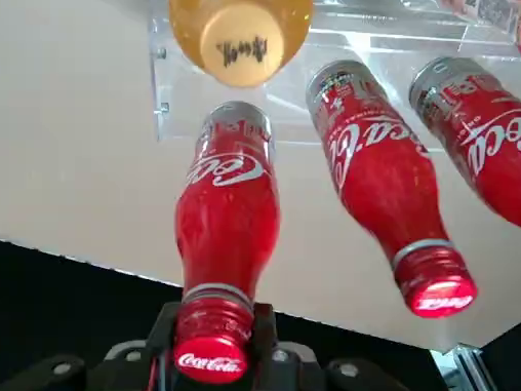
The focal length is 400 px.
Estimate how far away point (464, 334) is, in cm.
81.0
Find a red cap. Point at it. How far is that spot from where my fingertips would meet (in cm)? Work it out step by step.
Where the fingertips would meet: pixel (219, 323), depth ≈ 15.6 cm
Red cap: pixel (438, 288), depth ≈ 15.3 cm
Forward = object depth − fingertip depth = 15.3 − 15.6 = -0.3 cm
Right of the fingertips ≈ 8.5 cm
Down from the fingertips ≈ -1.4 cm
Straight-line distance = √(forward² + right² + down²) = √((-0.3)² + 8.5² + (-1.4)²) = 8.6 cm
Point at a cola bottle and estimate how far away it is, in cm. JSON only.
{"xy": [507, 150], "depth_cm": 20.4}
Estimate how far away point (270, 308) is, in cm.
14.0
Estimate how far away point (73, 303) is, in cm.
60.4
